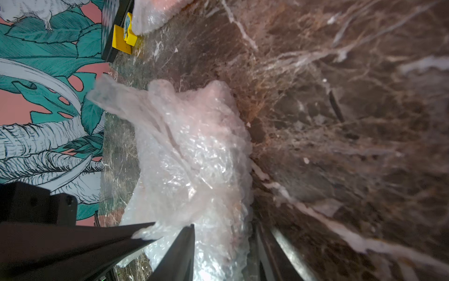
Measured from the fingertips, the bubble wrap @ (152, 12) is 238 mm away.
